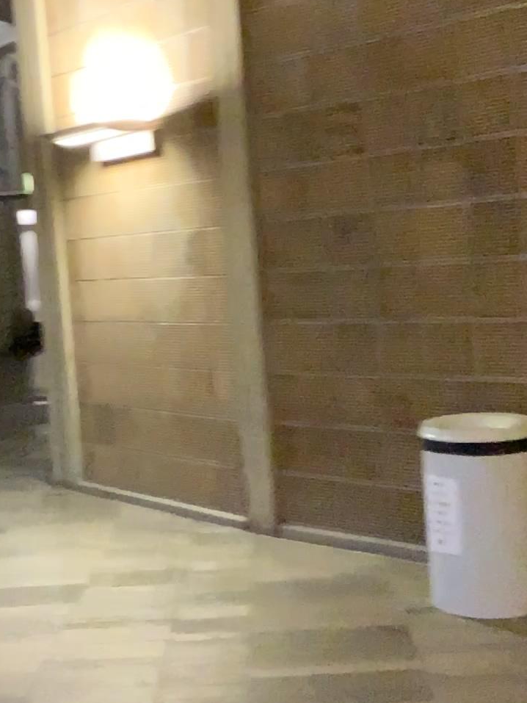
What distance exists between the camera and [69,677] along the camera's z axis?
13.5ft

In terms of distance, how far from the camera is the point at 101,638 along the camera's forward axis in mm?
4479

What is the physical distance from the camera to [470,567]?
4545mm

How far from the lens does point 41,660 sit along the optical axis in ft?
14.0

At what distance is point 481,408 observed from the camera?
16.3ft

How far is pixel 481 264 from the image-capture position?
492 centimetres
